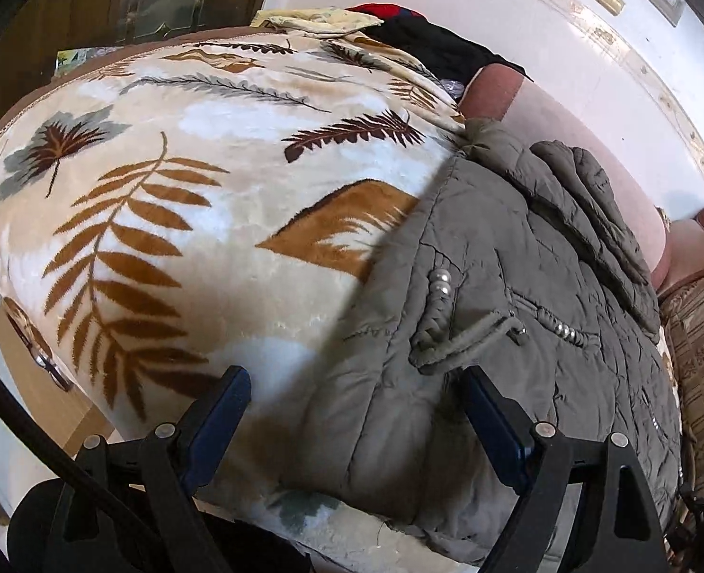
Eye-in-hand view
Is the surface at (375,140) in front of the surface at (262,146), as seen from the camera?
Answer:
No.
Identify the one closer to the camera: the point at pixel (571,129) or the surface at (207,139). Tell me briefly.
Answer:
Looks like the surface at (207,139).
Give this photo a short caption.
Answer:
Grey padded jacket on a bed
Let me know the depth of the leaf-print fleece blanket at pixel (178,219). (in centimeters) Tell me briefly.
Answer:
Its depth is about 13.6 cm.
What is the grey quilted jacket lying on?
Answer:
A leaf-patterned blanket
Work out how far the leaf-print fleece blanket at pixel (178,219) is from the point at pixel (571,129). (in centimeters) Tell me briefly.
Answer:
About 78.9 cm.
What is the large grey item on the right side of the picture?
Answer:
A quilted jacket
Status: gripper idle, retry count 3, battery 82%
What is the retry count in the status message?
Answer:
The retry count is 3.
